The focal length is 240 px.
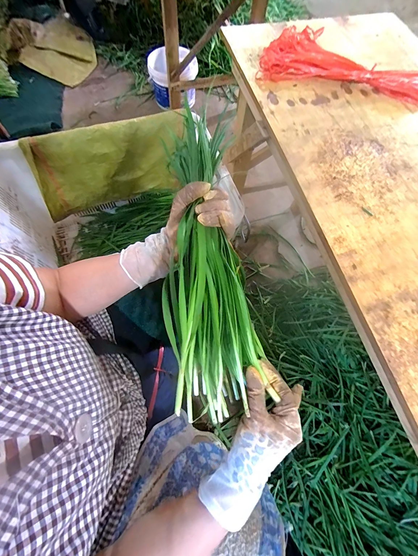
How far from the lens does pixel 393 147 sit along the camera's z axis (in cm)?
43.7

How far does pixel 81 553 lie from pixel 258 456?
18.2 cm

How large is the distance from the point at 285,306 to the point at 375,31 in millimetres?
781

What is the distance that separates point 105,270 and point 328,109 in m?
0.498

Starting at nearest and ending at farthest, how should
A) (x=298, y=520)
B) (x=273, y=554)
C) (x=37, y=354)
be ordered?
(x=37, y=354) < (x=273, y=554) < (x=298, y=520)

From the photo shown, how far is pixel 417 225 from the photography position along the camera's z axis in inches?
14.92

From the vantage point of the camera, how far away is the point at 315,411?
2.455 ft

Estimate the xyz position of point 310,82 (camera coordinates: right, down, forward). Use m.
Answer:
(0.201, -0.388, 0.483)

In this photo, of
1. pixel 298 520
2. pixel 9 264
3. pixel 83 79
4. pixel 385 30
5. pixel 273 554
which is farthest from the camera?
pixel 83 79

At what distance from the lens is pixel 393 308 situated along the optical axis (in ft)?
1.070

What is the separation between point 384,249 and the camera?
359 mm

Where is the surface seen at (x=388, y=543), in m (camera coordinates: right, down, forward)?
(0.444, 0.656, 0.603)

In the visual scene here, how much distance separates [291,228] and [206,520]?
3.346ft

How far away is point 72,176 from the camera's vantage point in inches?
32.67

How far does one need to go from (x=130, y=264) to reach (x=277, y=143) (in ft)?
1.087

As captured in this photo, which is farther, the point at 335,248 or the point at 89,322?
the point at 89,322

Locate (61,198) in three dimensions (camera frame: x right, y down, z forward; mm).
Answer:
(-529, -286, 875)

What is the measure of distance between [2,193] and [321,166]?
885 mm

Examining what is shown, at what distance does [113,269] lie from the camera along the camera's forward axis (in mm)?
368

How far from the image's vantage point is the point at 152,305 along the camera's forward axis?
0.492 metres

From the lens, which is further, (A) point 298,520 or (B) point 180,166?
(A) point 298,520

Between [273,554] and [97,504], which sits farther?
[273,554]

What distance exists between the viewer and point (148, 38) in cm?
141.7
